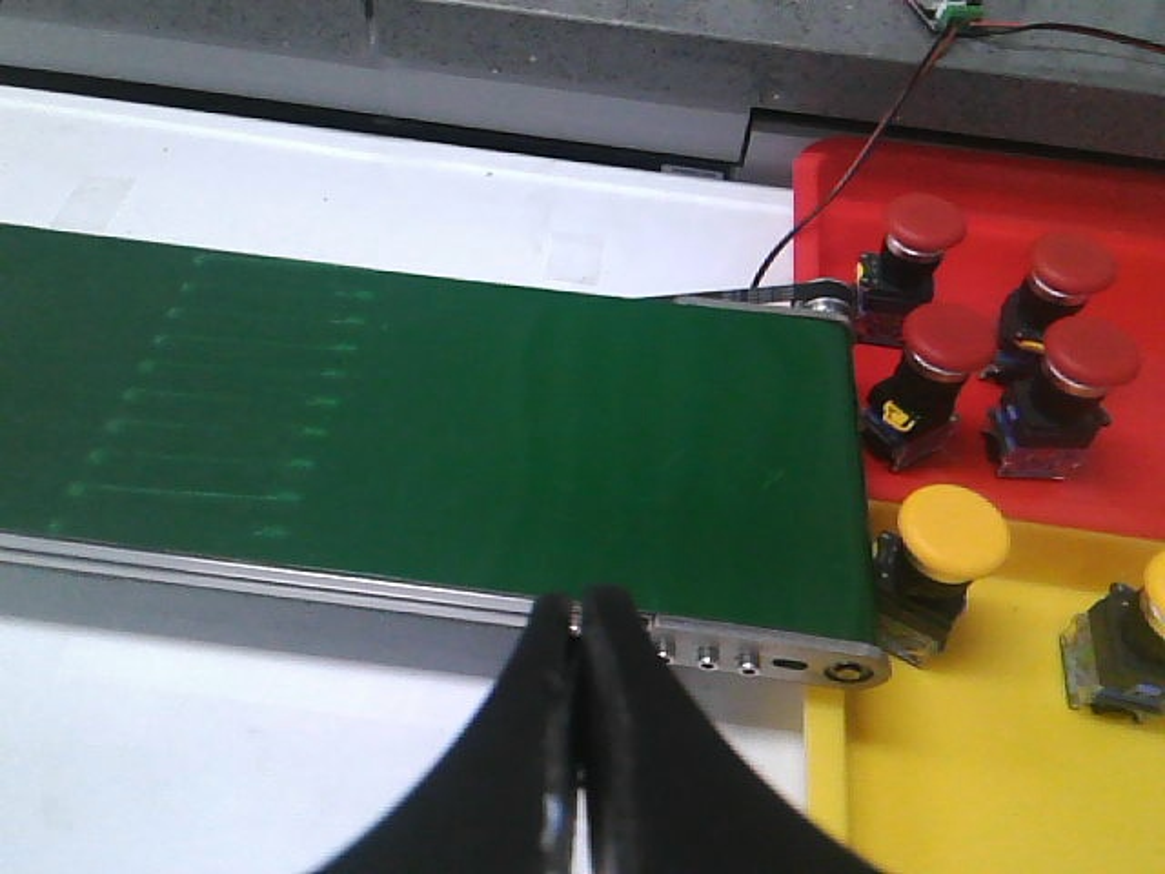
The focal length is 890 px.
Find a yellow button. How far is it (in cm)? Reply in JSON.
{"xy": [952, 528], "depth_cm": 31.6}
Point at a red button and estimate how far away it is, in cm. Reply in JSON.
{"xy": [949, 335], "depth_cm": 37.3}
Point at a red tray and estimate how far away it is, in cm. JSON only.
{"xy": [1013, 199], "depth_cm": 53.3}
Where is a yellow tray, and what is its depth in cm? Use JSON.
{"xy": [960, 765], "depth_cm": 34.1}
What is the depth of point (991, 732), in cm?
34.9
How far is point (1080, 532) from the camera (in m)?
0.372
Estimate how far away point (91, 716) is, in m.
0.342
